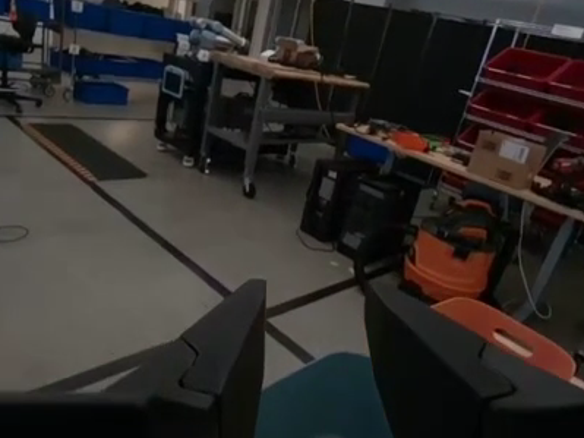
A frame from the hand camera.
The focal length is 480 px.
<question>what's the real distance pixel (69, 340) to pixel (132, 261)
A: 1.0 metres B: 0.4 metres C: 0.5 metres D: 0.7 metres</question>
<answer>D</answer>
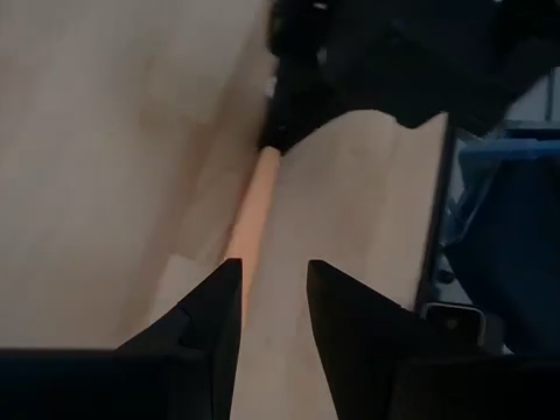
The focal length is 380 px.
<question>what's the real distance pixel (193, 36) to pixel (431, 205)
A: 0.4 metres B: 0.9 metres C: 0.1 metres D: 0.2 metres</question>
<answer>D</answer>
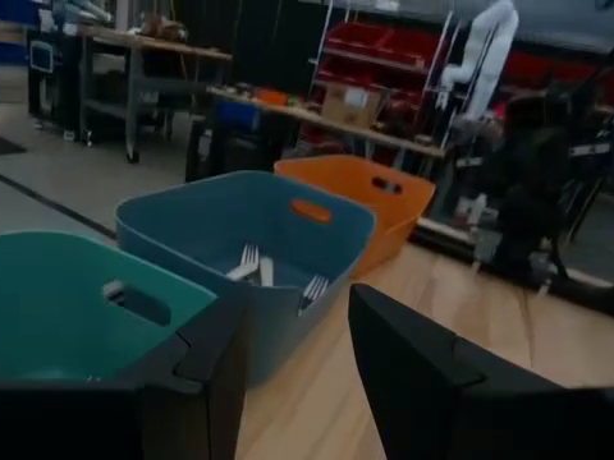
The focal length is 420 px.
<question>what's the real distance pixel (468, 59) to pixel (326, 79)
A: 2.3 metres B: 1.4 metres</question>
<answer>A</answer>
